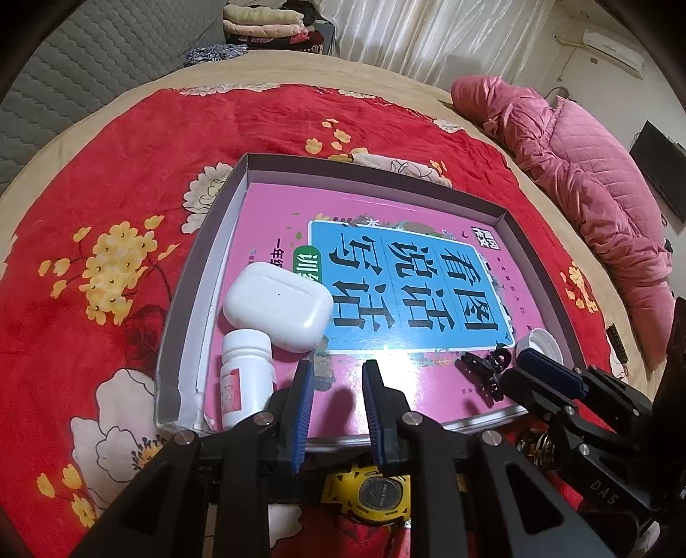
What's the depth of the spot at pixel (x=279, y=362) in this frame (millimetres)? The camera is 139 mm from the spot at pixel (x=279, y=362).
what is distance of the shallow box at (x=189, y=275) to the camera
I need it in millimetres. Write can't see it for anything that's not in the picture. 128 mm, roughly.
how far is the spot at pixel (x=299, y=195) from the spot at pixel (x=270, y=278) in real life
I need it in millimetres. They're about 116 mm apart.
